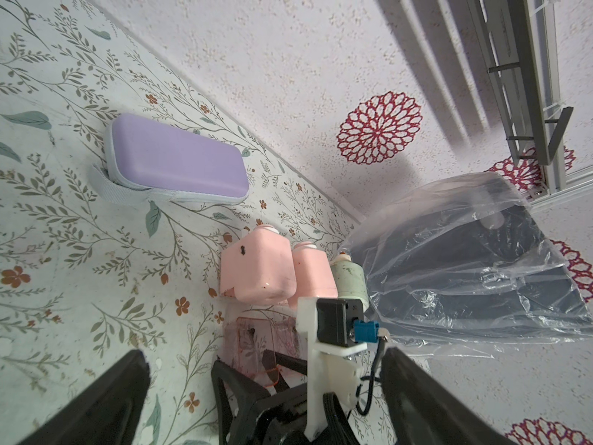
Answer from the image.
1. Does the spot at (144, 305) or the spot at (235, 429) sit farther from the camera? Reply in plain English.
That's the spot at (144, 305).
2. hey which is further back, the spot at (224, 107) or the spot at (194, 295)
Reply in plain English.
It's the spot at (224, 107).
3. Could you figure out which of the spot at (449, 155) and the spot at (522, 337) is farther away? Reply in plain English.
The spot at (449, 155) is further away.
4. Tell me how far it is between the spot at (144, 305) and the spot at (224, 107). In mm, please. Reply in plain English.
334 mm
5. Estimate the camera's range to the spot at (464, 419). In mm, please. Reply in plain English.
Depth: 67 mm.
